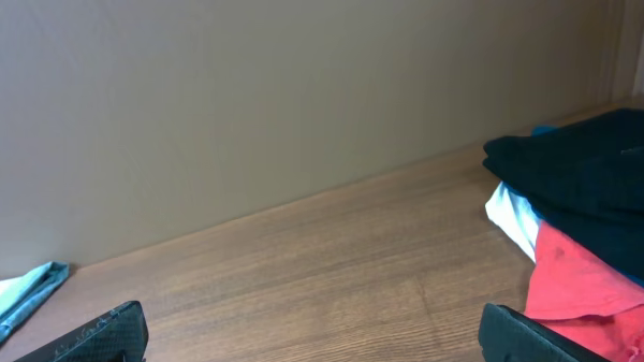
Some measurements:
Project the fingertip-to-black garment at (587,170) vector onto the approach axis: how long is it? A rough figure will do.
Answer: 0.30 metres
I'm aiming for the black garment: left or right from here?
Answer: right
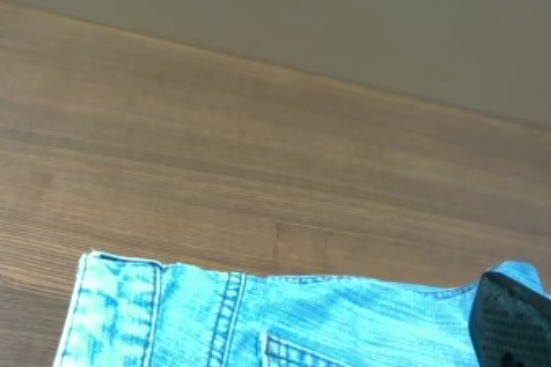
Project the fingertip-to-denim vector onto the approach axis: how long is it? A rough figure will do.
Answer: 0.13 metres
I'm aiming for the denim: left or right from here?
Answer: left
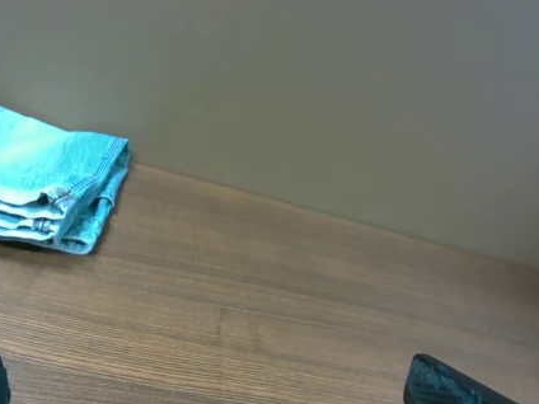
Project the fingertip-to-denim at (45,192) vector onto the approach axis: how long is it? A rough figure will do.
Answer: 0.26 metres
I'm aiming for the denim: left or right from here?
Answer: left
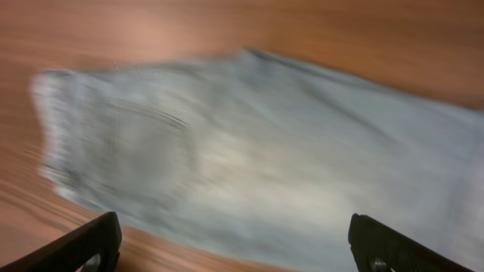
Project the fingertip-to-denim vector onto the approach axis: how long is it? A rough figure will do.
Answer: 0.20 metres
